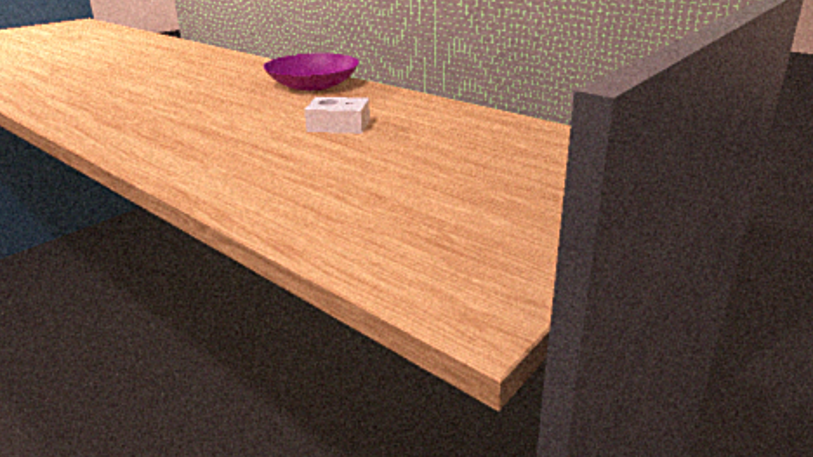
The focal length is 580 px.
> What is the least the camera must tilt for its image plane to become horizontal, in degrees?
61
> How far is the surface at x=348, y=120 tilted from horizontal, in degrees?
90
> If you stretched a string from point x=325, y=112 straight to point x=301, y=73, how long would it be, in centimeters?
32.2
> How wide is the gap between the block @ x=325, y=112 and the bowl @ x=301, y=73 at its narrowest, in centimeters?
11.3
